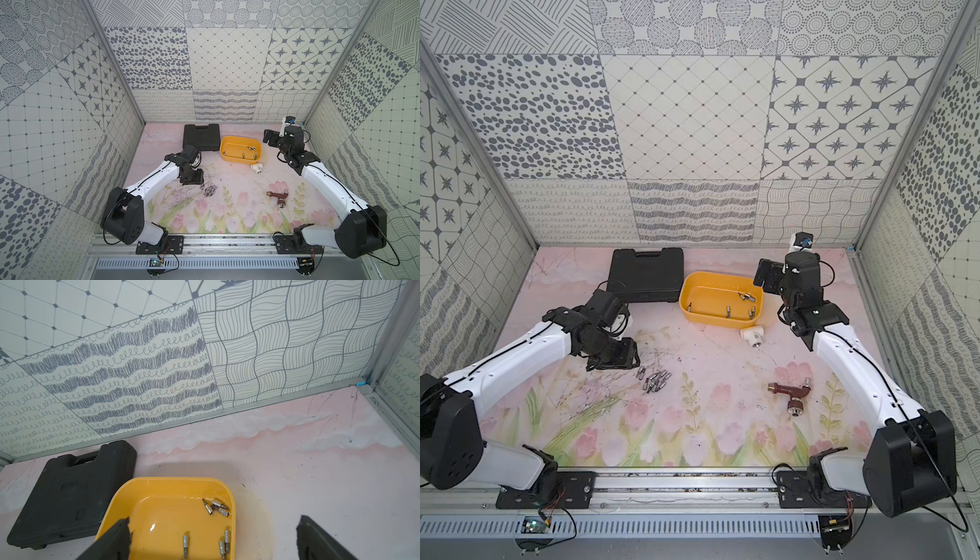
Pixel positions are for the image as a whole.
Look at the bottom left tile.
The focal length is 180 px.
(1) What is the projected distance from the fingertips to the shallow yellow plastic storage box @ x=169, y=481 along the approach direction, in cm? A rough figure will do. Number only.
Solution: 20
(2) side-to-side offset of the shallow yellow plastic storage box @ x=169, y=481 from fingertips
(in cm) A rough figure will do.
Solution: left by 8
